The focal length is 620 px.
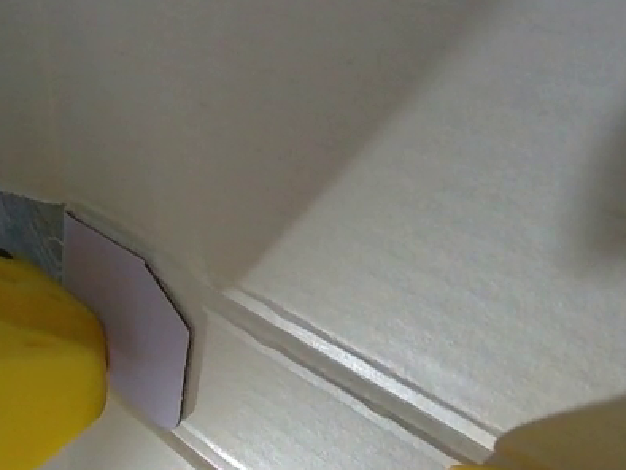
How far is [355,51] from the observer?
0.09 m

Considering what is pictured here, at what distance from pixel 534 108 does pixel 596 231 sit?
0.02 meters

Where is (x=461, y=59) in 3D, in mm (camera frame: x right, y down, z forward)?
(20, -23, 84)

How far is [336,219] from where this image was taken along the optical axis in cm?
10.1

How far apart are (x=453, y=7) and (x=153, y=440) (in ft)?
0.38

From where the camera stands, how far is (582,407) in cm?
8.0

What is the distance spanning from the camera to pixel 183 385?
134 millimetres

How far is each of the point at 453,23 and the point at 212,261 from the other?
0.208 ft

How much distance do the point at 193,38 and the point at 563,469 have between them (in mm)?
94

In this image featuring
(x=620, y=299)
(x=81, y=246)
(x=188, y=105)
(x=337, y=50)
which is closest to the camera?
(x=620, y=299)

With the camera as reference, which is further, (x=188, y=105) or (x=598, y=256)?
(x=188, y=105)

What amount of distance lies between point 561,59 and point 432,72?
0.68 inches

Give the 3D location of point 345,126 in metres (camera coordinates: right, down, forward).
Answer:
(0.005, -0.017, 0.097)

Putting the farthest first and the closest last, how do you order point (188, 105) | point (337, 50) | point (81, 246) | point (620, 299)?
point (81, 246) > point (188, 105) > point (337, 50) > point (620, 299)

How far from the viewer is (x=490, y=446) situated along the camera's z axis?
8.9 cm

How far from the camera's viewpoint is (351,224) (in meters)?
0.10

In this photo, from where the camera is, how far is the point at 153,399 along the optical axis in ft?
0.47

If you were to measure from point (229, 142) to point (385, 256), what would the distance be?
0.04m

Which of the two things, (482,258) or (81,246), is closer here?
(482,258)

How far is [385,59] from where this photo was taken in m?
0.09

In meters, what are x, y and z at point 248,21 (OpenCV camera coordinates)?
(-0.011, -0.036, 0.107)

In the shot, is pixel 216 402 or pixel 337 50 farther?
pixel 216 402

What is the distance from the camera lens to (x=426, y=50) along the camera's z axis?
0.09m
